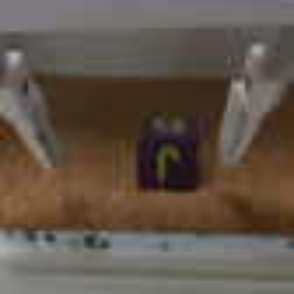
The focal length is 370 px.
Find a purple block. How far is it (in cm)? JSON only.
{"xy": [166, 145], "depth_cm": 20.5}
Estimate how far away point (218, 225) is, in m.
0.190
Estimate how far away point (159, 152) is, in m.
0.207
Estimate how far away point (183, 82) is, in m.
0.443
